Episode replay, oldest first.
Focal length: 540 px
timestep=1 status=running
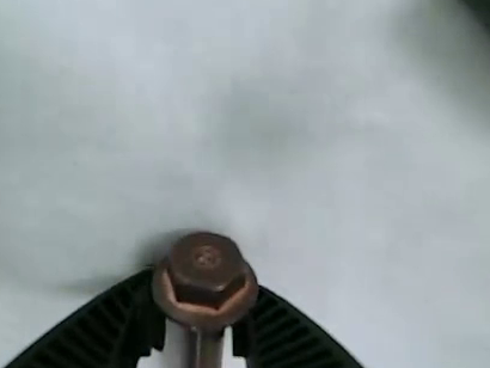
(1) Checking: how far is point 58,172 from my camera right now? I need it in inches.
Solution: around 4.4 inches
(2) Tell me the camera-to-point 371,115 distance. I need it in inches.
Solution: around 4.5 inches
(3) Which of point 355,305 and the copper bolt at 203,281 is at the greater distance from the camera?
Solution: point 355,305
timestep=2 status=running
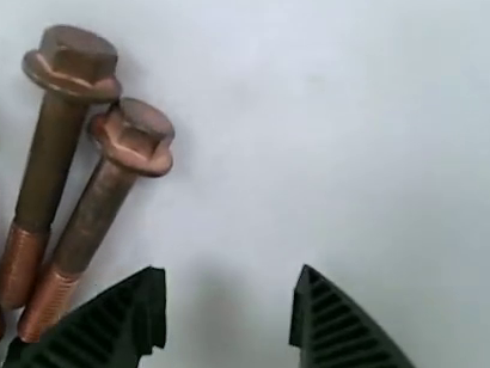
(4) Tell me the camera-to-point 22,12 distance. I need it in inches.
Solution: around 4.6 inches
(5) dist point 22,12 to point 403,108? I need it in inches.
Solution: around 3.7 inches
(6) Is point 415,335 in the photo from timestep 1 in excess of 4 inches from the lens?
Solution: yes
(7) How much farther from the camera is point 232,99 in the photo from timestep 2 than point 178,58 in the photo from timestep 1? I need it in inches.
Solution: 1.2 inches
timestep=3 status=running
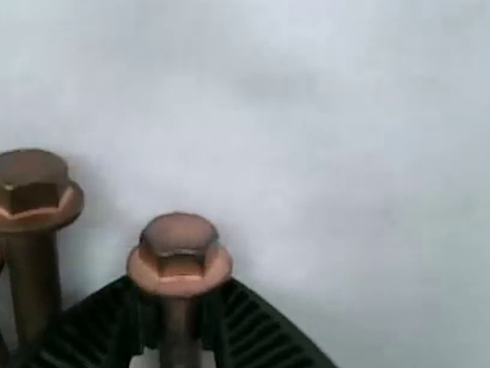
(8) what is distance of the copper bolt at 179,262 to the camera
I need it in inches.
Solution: around 4.1 inches
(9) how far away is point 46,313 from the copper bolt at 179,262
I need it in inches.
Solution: around 1.2 inches
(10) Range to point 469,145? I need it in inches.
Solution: around 4.5 inches
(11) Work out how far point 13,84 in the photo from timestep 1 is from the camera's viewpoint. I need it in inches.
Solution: around 3.9 inches
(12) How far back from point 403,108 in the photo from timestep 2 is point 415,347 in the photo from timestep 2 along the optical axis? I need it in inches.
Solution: around 1.4 inches
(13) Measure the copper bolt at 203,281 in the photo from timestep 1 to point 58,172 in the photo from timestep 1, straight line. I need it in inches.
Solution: around 1.5 inches
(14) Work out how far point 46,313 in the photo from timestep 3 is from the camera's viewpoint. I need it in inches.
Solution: around 4.2 inches
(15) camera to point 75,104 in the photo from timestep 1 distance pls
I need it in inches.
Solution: around 4.1 inches
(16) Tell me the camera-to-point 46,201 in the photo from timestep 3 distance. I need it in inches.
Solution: around 3.6 inches
